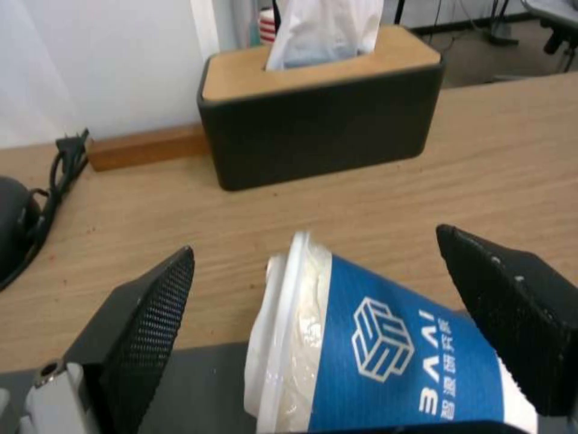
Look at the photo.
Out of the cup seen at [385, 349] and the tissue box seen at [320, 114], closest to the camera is the cup.
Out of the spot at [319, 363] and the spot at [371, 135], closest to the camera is the spot at [319, 363].
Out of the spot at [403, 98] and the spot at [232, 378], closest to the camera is the spot at [232, 378].
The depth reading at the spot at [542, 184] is 29.8 centimetres.
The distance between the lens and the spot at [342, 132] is 30.8 centimetres.
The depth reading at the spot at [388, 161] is 33.9 centimetres.
